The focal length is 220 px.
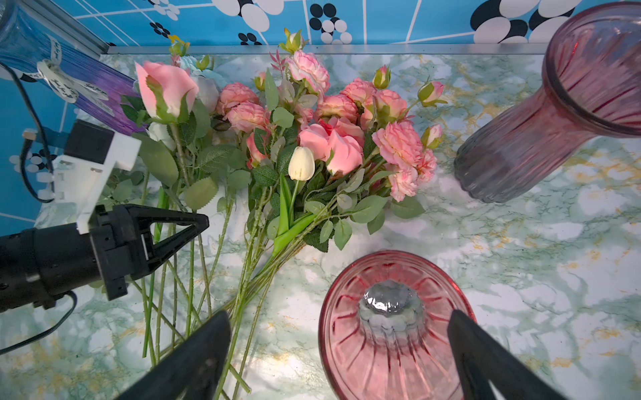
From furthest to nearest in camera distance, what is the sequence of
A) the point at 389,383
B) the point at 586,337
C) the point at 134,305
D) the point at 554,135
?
the point at 134,305 → the point at 586,337 → the point at 554,135 → the point at 389,383

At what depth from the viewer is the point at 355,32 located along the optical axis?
46.1cm

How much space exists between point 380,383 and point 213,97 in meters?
0.440

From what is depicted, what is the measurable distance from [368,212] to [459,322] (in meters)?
0.213

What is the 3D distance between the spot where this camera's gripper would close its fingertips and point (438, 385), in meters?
0.089

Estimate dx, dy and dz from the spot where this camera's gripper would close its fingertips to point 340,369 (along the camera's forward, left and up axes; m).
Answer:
(0.048, -0.004, -0.054)

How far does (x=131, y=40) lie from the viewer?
1.837 feet

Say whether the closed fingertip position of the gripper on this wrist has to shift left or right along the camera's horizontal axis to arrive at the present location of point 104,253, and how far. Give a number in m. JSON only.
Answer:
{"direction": "left", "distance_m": 0.202}

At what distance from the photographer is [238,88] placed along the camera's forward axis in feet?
1.326

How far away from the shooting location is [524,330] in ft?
1.006

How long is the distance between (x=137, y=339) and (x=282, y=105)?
440 mm

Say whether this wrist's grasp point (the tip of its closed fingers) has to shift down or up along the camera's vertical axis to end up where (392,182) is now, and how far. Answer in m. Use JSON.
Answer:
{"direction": "up", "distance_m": 0.067}

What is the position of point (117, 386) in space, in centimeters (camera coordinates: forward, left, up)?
(36.6, 35.4, -29.1)

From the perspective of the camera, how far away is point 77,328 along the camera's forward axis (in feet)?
1.310

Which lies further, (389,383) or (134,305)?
(134,305)

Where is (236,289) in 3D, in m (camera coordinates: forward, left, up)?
(0.374, 0.161, -0.147)

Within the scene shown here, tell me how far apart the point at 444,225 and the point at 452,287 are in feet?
0.775

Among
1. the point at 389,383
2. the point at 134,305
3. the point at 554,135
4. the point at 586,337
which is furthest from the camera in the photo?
the point at 134,305

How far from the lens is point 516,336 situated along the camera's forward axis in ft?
1.005

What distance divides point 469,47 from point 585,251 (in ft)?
1.218

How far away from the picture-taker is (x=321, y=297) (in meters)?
0.353

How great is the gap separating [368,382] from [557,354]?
1.061 feet

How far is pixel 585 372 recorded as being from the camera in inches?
11.31

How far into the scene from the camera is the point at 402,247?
13.89 inches

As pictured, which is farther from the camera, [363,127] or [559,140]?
[363,127]

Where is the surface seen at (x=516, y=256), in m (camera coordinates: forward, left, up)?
(0.329, -0.270, -0.083)

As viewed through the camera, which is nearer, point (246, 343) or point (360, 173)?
point (360, 173)
